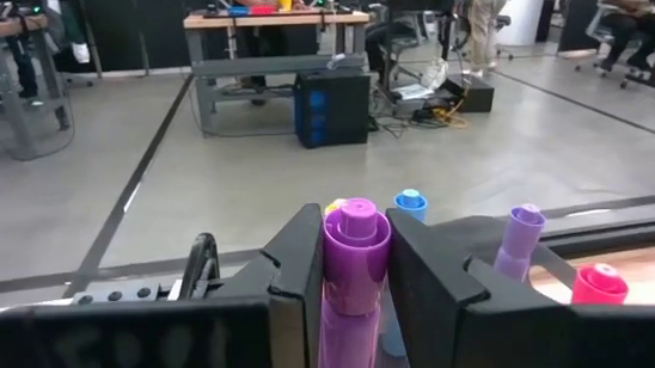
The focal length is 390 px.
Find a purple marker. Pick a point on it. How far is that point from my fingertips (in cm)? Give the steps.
Where the fingertips would meet: at (359, 224), depth ≈ 11.0 cm
Purple marker: at (526, 224), depth ≈ 19.9 cm
Forward = object depth − fingertip depth = 19.9 − 11.0 = 8.9 cm
Right of the fingertips ≈ 9.5 cm
Down from the fingertips ≈ 1.6 cm
Total distance = √(forward² + right² + down²) = √(8.9² + 9.5² + 1.6²) = 13.1 cm
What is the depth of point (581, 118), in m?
2.620
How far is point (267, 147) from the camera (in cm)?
257.2
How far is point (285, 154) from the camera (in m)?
2.462
